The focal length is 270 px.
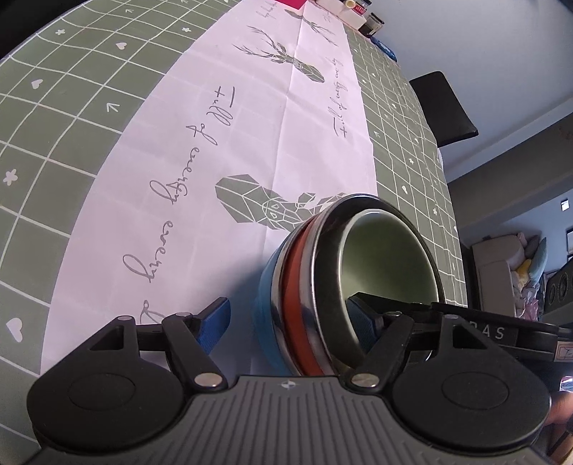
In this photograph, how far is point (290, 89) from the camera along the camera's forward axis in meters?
0.32

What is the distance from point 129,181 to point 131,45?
187 mm

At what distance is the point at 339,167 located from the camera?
30.7 cm

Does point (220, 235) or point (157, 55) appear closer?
point (220, 235)

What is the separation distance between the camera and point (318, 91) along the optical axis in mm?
356

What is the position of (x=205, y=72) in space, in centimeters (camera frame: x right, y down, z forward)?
(-9.0, -18.5, 24.5)

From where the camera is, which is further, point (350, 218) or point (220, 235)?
point (220, 235)

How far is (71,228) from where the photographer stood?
13.3cm

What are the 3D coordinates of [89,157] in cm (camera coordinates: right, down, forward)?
(-14.7, -6.1, 15.2)

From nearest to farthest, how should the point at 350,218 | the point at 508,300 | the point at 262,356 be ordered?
1. the point at 350,218
2. the point at 262,356
3. the point at 508,300

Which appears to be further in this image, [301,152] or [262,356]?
[301,152]

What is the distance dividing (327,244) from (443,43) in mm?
1204

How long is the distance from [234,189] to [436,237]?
1.159 ft

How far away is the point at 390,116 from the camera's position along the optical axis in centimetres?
48.7

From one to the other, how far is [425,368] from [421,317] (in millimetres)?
69

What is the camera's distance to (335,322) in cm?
10.2

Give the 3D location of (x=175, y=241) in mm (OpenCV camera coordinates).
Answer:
(-77, 2, 174)

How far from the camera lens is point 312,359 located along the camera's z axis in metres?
0.10

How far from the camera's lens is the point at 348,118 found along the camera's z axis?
14.60 inches

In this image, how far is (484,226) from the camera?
202.7cm

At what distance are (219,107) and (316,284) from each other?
0.21 metres

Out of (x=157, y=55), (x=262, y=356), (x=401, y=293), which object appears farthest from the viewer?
(x=157, y=55)

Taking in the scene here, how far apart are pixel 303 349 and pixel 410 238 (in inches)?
3.89
